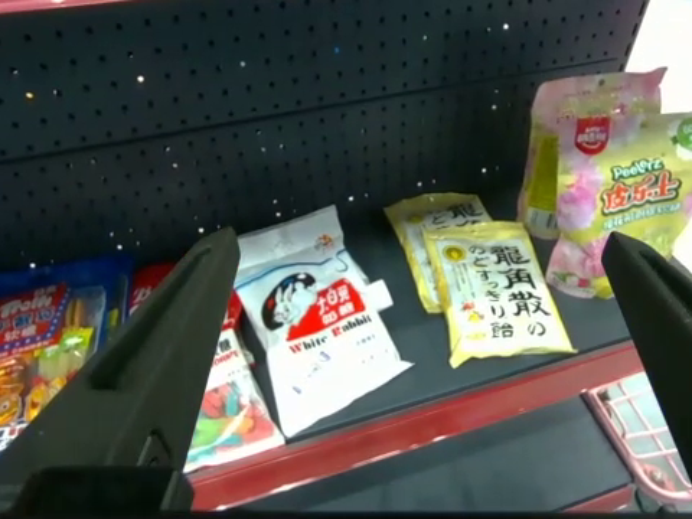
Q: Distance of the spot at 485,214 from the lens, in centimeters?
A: ~60.3 centimeters
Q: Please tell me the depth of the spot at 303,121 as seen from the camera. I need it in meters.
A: ~0.540 meters
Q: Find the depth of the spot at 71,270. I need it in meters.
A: ~0.567 meters
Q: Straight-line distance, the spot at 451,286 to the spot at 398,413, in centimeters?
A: ~14.9 centimeters
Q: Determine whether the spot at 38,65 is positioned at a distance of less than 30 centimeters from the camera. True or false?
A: False
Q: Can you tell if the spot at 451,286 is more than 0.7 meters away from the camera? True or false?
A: False
